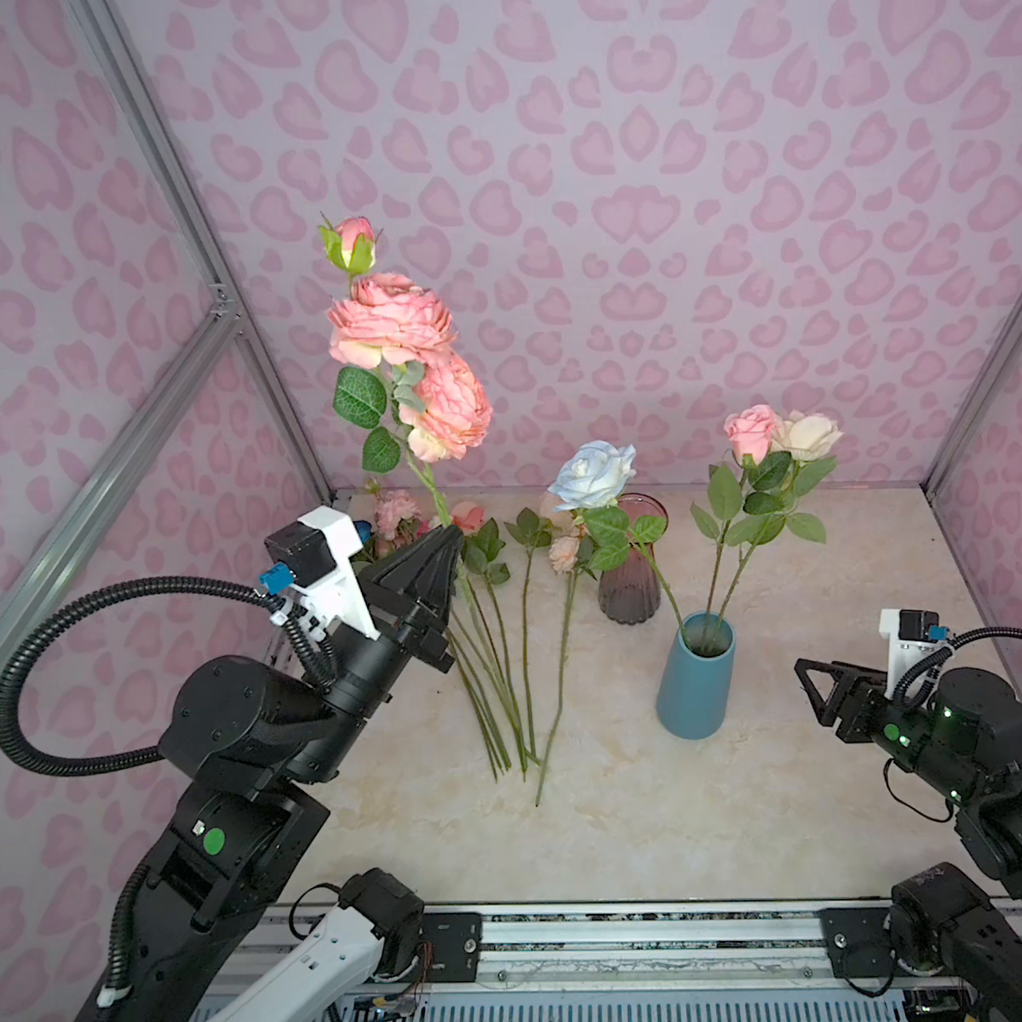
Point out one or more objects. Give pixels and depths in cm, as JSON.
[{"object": "pink peony flower stem", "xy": [394, 508], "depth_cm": 104.6}]
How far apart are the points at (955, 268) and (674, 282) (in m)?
0.41
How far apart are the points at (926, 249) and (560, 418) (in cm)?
61.8
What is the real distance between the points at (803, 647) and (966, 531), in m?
0.44
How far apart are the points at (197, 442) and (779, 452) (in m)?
0.80
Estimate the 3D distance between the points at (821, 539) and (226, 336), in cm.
84.7
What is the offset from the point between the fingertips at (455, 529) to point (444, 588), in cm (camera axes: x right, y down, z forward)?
-0.6, 4.7, -1.0
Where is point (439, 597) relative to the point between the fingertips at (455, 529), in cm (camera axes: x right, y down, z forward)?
-1.1, 5.4, -0.9
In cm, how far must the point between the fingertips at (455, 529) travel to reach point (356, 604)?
10.9
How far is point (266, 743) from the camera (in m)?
0.37
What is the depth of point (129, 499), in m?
0.72
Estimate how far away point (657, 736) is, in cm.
92.0
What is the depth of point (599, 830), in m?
0.84
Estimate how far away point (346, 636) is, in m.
0.45
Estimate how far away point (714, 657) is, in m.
0.76
